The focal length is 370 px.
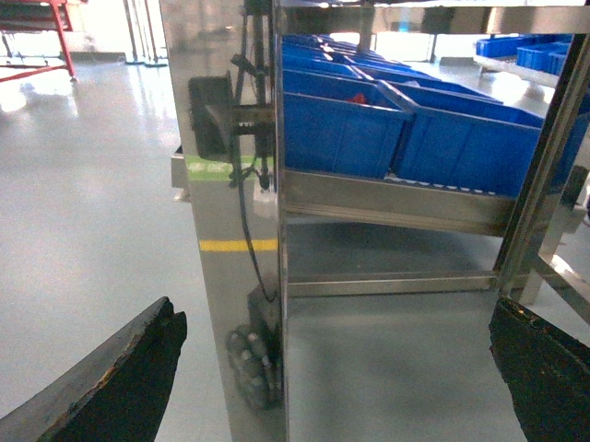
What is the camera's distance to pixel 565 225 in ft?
2.511

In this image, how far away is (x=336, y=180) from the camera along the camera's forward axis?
0.812m

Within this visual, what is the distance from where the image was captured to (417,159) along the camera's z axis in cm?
85.6

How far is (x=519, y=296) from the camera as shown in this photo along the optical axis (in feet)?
2.829

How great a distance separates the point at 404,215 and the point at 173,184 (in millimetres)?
523

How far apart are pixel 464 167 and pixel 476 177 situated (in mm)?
46

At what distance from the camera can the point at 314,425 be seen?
64.9 cm

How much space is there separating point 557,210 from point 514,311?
80.0cm

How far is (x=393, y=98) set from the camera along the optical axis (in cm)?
91.0

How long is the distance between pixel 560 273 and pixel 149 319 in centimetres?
85.3

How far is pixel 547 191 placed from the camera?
757 millimetres

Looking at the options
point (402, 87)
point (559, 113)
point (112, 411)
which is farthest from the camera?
point (402, 87)

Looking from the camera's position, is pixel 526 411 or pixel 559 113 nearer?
pixel 526 411

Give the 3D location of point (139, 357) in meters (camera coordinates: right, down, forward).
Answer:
(-0.034, 0.027, 0.078)

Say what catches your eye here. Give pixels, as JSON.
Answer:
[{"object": "shiny steel post", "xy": [235, 184]}]

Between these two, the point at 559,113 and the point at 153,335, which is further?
the point at 559,113

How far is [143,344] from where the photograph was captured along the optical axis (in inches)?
3.11

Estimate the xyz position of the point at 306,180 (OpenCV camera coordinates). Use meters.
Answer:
(0.010, -0.107, 0.810)
